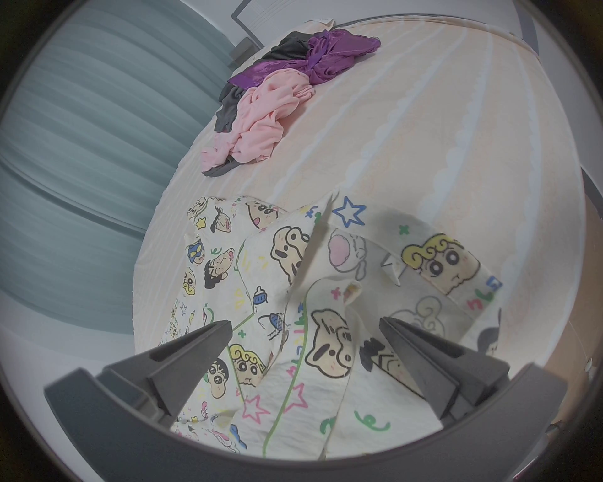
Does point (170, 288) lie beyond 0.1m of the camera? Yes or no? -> yes
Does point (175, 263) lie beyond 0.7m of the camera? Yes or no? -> no
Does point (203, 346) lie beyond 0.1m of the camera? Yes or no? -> no
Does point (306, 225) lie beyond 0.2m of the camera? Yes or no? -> no
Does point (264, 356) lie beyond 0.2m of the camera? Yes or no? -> no
